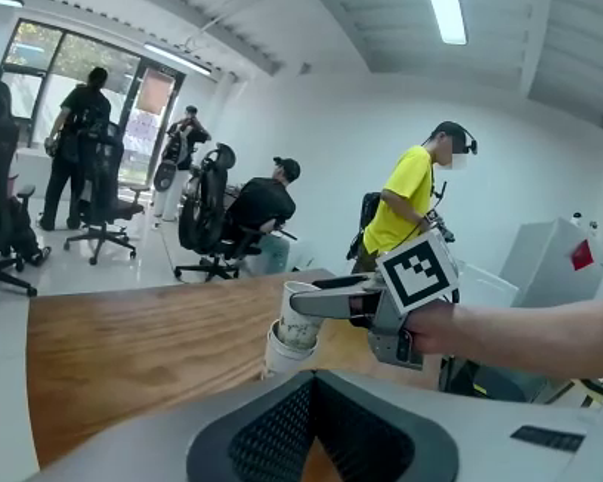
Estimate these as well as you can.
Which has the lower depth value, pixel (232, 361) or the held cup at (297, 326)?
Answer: the held cup at (297, 326)
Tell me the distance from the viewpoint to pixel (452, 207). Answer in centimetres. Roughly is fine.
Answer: about 172 centimetres
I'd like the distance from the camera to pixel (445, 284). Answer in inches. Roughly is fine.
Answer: about 8 inches
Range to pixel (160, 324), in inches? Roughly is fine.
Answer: about 14 inches
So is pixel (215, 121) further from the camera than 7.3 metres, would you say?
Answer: nope
